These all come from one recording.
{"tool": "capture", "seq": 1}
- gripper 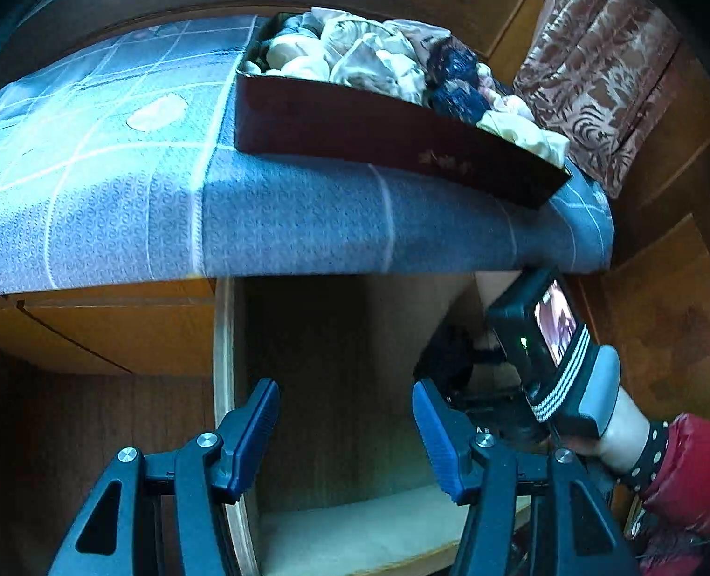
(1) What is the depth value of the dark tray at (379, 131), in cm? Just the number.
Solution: 15.4
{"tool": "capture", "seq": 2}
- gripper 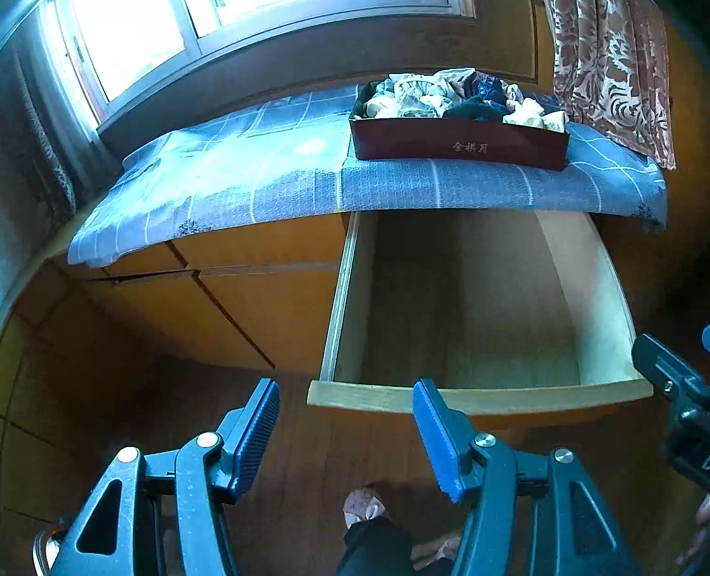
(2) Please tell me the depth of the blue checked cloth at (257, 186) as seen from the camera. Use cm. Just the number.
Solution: 32.1
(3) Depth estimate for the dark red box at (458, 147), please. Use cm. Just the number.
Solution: 28.0
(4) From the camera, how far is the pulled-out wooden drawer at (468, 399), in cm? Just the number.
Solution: 18.0
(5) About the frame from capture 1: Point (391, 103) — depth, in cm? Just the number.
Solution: 13.7
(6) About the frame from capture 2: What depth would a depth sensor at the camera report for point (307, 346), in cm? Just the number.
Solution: 69.3
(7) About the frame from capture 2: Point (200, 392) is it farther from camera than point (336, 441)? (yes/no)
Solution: Yes
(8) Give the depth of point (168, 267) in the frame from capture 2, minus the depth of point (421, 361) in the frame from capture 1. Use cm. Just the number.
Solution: 18.5
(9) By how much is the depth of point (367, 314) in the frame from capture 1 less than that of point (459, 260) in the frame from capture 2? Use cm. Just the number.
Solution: 8.2
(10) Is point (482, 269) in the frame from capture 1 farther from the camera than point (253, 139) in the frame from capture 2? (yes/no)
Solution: No
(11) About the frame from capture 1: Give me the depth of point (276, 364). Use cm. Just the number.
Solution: 28.0
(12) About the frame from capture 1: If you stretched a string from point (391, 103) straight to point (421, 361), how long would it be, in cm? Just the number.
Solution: 26.6
